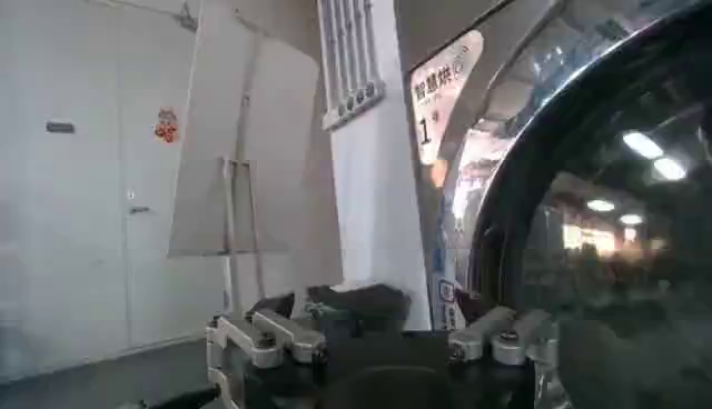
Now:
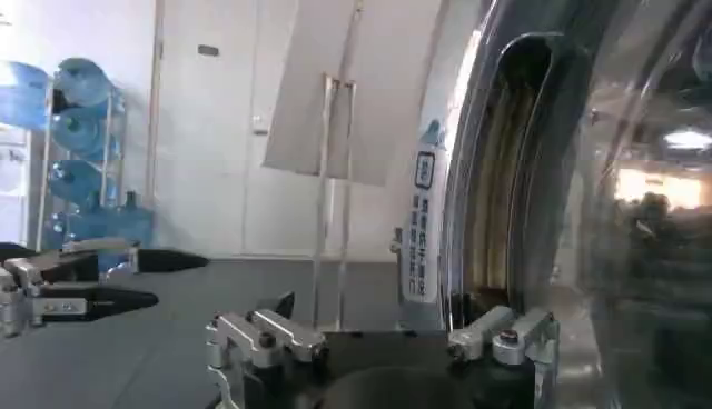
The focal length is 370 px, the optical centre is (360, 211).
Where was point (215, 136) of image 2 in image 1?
[79, 220]
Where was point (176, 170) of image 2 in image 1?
[29, 267]
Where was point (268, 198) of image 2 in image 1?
[154, 278]
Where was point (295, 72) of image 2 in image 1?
[193, 161]
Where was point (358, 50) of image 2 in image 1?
[251, 133]
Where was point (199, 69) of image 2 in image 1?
[49, 148]
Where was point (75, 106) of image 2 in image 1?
out of view
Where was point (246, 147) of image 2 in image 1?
[122, 228]
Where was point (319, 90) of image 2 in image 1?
[218, 173]
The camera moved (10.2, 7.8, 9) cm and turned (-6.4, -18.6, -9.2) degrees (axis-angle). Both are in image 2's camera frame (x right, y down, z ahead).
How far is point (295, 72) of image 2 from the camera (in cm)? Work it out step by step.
In image 1: (193, 161)
Lens distortion: small
With the camera's turn undone = (193, 161) rotated by (6.4, 18.6, 9.2) degrees = (333, 108)
Shift in x = 333 - 295 = 38 px
Pixels from centre = 333 - 360 = -27 px
Depth = (focal length * move right - pixels from centre * move ahead) / shift = (370 * 10.2 - (-27) * 9) / 38 = (3774 - (-243)) / 38 = 4017 / 38 = 105.7 cm
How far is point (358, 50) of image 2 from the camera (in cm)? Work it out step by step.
In image 1: (251, 133)
Lens distortion: small
With the camera's turn undone = (251, 133) rotated by (6.4, 18.6, 9.2) degrees = (389, 85)
Shift in y = 85 - 50 = 35 px
Pixels from centre = 85 - 211 = -126 px
Depth = (focal length * move down - pixels from centre * move ahead) / shift = (370 * 7.8 - (-126) * 9) / 35 = (2886 - (-1134)) / 35 = 4020 / 35 = 114.9 cm
